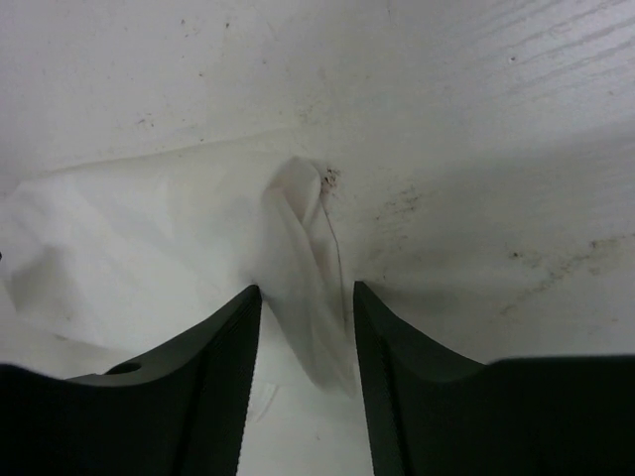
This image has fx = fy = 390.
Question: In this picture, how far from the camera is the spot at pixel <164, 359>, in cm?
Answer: The depth is 8.0 centimeters.

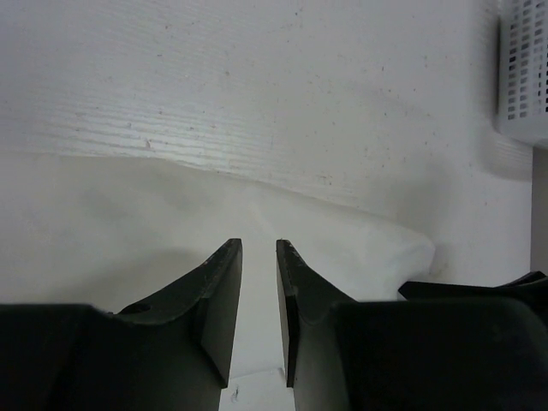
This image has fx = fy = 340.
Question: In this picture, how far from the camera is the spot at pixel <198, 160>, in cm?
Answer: The depth is 19.5 centimeters.

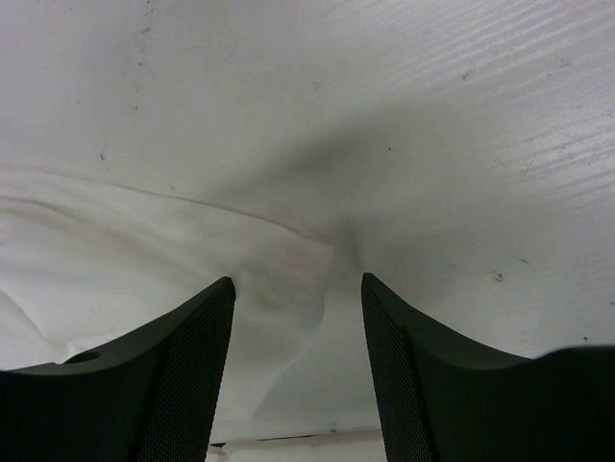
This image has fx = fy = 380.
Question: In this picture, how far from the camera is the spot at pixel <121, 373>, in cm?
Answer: The depth is 6.3 centimeters.

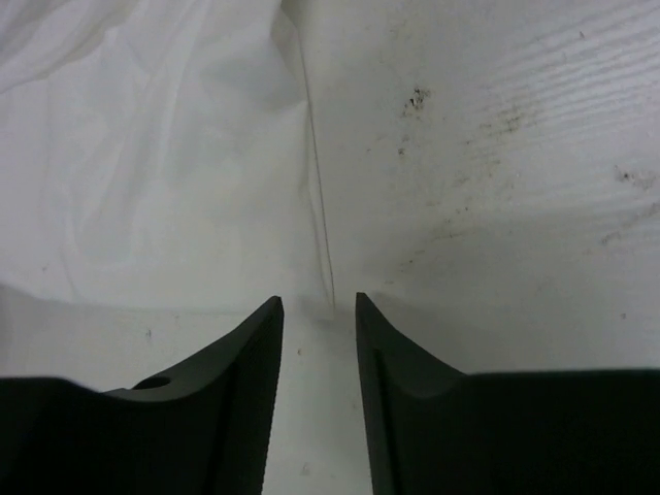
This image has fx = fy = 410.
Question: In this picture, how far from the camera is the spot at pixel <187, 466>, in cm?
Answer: The depth is 6.2 centimeters.

